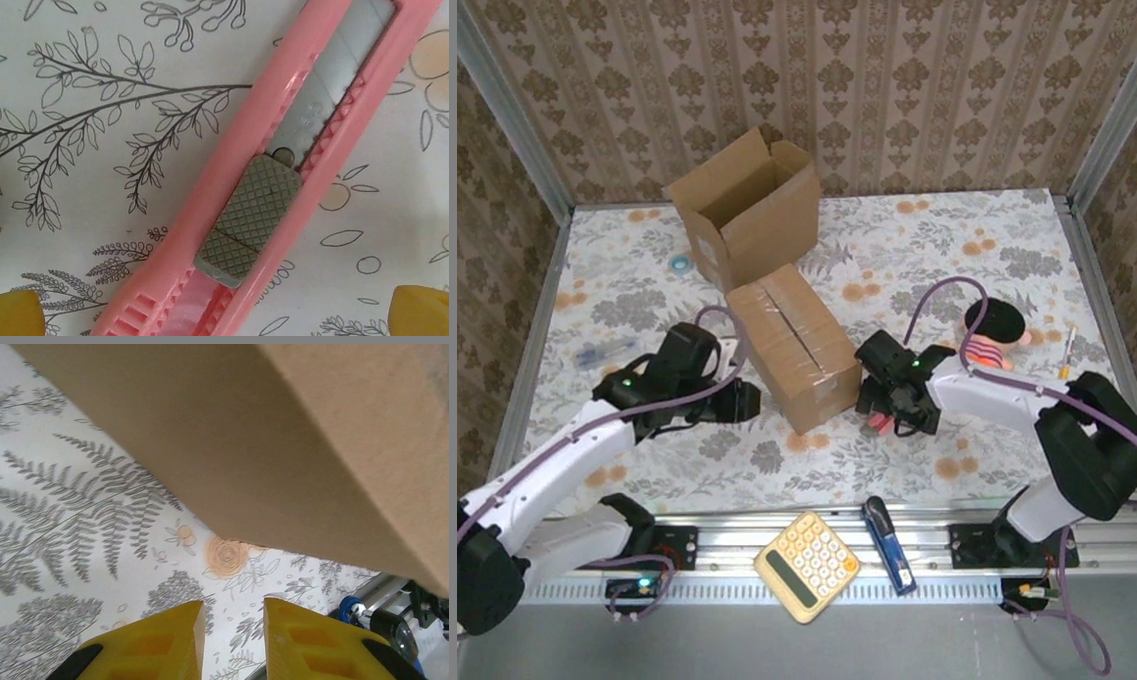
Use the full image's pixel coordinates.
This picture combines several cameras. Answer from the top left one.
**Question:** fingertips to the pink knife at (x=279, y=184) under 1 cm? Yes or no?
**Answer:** no

